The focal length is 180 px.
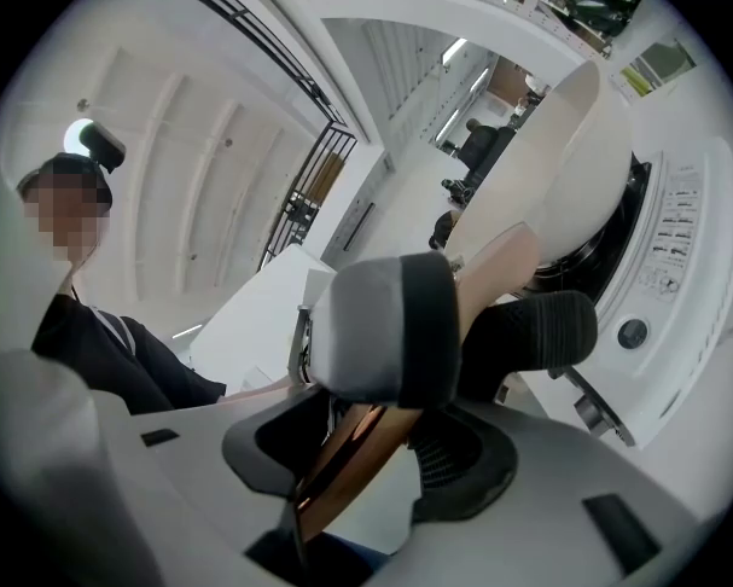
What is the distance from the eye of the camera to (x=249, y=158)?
12.423 ft

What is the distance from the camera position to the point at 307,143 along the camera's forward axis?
4.443 meters

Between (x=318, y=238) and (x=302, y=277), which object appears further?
(x=318, y=238)

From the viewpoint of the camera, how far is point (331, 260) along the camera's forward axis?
163.50 inches

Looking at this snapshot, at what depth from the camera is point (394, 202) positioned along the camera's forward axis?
3.788 m

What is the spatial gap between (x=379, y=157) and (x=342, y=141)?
91.7 cm

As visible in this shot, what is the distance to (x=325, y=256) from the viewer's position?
3450 millimetres

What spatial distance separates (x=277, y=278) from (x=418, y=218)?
319.6 centimetres

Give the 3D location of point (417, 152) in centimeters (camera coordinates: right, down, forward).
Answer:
(110.7, -311.9, 338.9)

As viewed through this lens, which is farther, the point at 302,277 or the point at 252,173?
the point at 252,173

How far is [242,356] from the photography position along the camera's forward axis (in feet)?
7.241

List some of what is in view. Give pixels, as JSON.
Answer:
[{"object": "handle", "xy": [495, 269]}]

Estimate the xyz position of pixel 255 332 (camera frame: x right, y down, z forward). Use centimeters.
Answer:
(-138.1, 48.4, 204.9)

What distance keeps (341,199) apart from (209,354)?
11.171 feet

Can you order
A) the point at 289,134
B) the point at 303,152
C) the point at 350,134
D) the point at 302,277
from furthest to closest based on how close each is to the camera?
1. the point at 303,152
2. the point at 289,134
3. the point at 350,134
4. the point at 302,277

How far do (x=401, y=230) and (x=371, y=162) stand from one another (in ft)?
5.354

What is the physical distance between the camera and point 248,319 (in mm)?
2037

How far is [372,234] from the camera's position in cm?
406.3
